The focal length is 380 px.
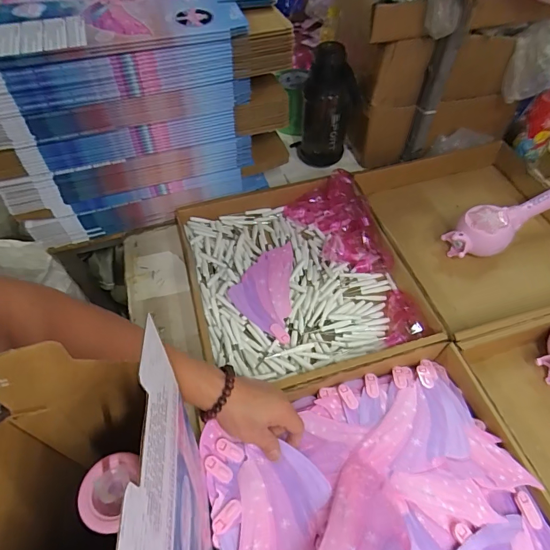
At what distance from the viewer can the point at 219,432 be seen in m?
0.473

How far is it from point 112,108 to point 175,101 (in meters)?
0.094

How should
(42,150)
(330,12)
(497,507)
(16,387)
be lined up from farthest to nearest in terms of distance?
(330,12) → (42,150) → (497,507) → (16,387)

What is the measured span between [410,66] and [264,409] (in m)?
0.615

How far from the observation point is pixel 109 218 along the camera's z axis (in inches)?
27.98

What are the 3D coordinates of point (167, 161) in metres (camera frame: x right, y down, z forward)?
(-0.186, -0.196, 0.656)

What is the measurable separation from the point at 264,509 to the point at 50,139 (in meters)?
0.588

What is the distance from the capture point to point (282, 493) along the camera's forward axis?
42.2 centimetres

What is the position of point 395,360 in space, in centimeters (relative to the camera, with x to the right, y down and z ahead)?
(17.0, 12.1, 53.6)

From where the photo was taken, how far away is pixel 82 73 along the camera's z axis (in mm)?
522

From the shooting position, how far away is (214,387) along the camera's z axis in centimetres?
40.0

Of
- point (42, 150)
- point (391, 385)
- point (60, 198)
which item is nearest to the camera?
point (391, 385)

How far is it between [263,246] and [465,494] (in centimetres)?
47.5

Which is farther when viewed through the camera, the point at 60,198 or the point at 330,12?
the point at 330,12

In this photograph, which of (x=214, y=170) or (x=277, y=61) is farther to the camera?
(x=214, y=170)

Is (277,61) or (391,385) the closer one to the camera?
(391,385)

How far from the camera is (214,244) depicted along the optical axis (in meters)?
0.692

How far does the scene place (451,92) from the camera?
71.7 cm

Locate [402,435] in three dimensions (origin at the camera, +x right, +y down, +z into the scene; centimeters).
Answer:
(15.6, 19.7, 46.8)

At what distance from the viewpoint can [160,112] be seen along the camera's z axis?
59.8 cm

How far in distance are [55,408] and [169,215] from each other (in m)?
0.573

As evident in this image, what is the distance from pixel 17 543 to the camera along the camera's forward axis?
0.674ft

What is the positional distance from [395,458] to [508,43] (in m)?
0.698
